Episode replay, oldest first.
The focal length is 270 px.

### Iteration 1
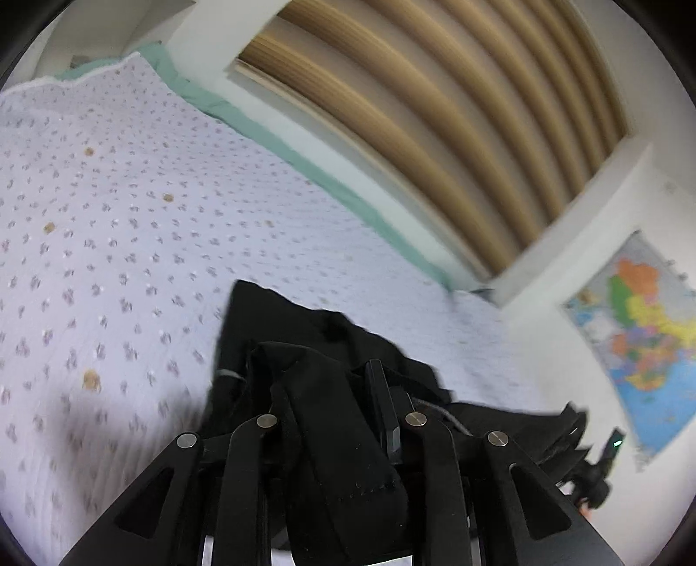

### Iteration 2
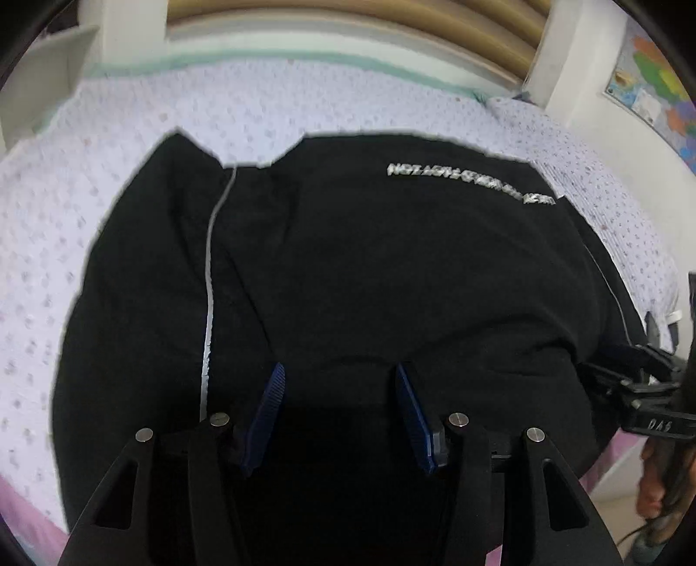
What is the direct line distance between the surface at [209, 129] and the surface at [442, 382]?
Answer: 560 millimetres
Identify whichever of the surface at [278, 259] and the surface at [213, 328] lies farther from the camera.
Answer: The surface at [278, 259]
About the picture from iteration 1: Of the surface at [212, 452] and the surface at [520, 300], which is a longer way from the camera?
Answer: The surface at [520, 300]
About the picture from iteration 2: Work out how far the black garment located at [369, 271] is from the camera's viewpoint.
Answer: 145 millimetres
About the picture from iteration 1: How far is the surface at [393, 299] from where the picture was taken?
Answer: 754 millimetres
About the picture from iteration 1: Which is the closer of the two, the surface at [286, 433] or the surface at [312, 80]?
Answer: The surface at [286, 433]
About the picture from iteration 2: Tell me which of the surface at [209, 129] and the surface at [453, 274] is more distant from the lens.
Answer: The surface at [209, 129]
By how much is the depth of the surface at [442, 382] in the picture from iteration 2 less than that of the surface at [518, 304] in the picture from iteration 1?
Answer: 987 millimetres
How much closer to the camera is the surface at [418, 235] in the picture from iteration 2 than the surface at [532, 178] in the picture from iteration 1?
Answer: 747 millimetres
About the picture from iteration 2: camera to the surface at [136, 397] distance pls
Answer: 92 millimetres
